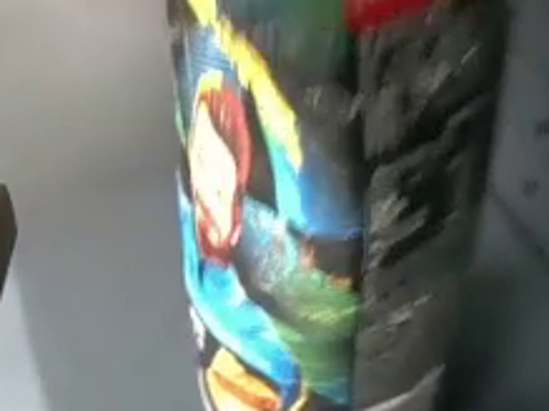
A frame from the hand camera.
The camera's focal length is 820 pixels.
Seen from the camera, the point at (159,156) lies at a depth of 0.320 metres.
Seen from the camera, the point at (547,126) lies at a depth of 0.227 metres.
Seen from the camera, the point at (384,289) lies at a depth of 0.147 metres.
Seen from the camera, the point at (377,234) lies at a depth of 0.136 metres.
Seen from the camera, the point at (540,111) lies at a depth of 0.228 metres.
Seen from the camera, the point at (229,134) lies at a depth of 0.129 metres.
